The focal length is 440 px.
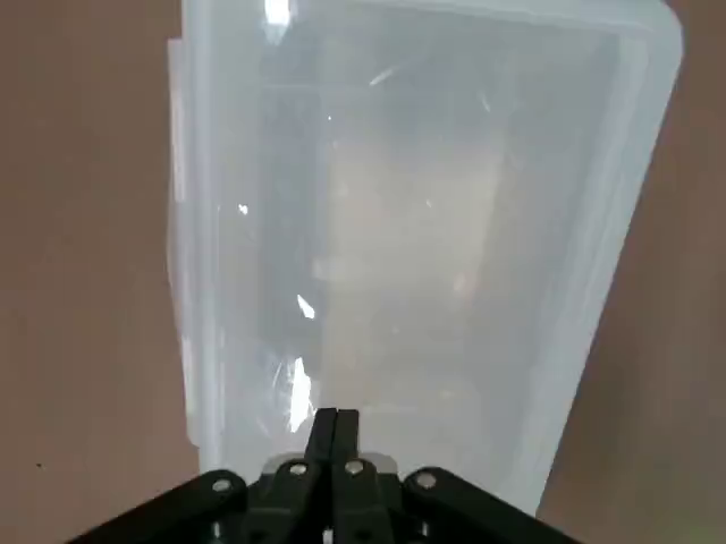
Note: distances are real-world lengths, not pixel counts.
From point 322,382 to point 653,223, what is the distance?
0.233 metres

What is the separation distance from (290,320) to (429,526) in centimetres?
18.9

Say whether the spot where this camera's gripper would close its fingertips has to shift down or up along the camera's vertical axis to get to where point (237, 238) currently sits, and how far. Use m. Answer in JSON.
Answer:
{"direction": "up", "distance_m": 0.075}

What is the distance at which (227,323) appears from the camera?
0.275 metres

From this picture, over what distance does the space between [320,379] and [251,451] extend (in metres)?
0.077

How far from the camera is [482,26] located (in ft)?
0.738

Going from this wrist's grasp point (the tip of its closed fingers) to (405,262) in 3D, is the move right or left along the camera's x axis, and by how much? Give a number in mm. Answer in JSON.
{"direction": "right", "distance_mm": 33}

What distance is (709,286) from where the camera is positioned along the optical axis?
0.940 feet

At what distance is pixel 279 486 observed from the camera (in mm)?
101

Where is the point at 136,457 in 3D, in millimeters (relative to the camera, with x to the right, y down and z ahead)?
(-178, 143, 340)

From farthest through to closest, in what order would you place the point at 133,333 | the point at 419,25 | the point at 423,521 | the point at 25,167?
1. the point at 133,333
2. the point at 25,167
3. the point at 419,25
4. the point at 423,521

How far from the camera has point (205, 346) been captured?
279mm

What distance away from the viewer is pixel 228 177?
0.247 metres

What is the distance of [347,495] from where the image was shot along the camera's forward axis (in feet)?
0.317

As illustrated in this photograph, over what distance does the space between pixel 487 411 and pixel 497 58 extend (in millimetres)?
223

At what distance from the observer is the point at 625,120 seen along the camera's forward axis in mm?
250

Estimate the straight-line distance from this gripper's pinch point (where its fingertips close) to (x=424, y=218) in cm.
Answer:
13.9

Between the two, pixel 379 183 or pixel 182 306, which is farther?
pixel 182 306

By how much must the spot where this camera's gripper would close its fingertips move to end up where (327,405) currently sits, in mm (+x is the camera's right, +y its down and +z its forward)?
(-17, 34, 140)

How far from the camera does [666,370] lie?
31.0 cm

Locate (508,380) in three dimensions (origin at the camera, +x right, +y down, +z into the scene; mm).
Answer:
(98, 72, 298)

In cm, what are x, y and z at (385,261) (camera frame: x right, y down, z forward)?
(1.2, -0.8, 26.3)

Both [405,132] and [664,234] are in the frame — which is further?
[664,234]

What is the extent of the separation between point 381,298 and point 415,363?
52mm

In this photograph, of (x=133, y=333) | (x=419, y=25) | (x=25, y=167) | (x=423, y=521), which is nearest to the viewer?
(x=423, y=521)

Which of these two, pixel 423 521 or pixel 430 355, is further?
pixel 430 355

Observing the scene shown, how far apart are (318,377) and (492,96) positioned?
7.83 inches
